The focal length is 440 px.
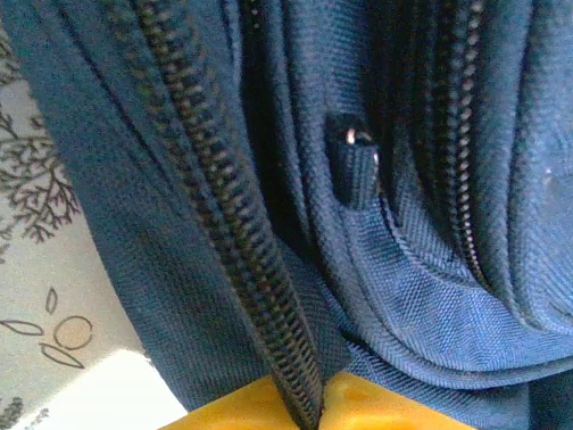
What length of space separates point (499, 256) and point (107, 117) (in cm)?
7.2

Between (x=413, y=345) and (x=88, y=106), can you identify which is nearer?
(x=88, y=106)

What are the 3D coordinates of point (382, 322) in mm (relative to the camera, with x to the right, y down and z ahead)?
(20, 22, 90)

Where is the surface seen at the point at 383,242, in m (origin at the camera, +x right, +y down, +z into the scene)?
(0.019, 0.005, 0.084)

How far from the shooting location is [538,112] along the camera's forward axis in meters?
0.067

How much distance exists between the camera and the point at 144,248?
0.272 ft

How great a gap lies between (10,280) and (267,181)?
0.168ft

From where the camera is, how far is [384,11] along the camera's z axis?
0.230 ft

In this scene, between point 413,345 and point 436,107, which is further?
point 413,345

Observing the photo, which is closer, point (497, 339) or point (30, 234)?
point (30, 234)

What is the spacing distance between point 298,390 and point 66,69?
6.1 centimetres

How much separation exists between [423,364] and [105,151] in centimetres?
7.9

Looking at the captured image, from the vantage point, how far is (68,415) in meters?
0.092

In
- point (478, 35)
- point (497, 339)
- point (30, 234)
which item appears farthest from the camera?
point (497, 339)

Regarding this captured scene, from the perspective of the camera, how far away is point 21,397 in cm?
8.6

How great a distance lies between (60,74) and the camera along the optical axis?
0.071 meters

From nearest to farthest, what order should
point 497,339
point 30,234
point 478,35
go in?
point 478,35 < point 30,234 < point 497,339

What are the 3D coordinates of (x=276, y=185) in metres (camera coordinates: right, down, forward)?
(-0.002, -0.005, 0.079)

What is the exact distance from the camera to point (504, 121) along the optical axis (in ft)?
0.222

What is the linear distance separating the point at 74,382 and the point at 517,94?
3.90 inches

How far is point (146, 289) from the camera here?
86 millimetres

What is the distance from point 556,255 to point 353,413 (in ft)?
0.175

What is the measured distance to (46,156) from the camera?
84 millimetres
